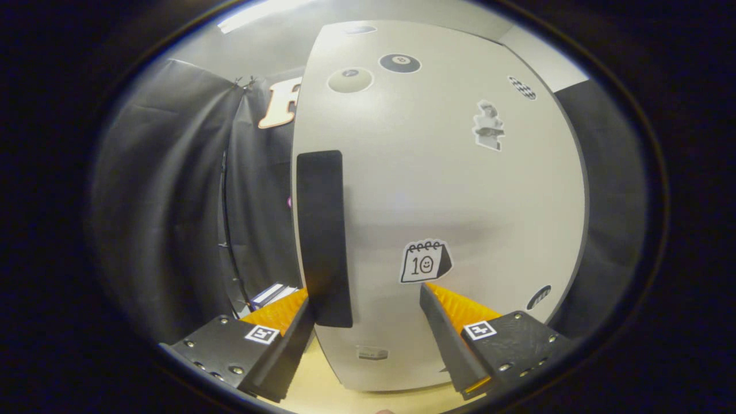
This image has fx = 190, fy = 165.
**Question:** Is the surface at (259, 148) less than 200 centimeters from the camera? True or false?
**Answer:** true

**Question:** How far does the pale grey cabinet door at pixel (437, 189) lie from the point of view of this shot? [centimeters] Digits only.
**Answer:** 14.8

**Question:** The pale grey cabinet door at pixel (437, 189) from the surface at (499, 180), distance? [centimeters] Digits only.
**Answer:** 6.9

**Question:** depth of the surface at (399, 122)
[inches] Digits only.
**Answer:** 5.8

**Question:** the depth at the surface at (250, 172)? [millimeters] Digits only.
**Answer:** 704

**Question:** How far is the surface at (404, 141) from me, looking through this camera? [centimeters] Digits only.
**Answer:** 14.7

